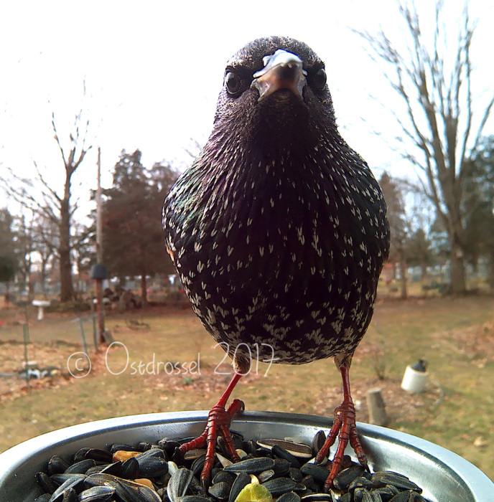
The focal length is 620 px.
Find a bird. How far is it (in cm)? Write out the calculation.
Position in the image: (278, 230)
Endpoints: (271, 36), (328, 488)
Size in pixels = √((328 - 271)² + (488 - 36)²) = 456 px
Physical size ≈ 16.0 cm
Distance from the camera = focal length × physical size / size in pixels = 620 × 16.0 / 456 = 21.8 cm
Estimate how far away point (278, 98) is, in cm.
19.3
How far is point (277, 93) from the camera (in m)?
0.192
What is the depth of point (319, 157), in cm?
21.3
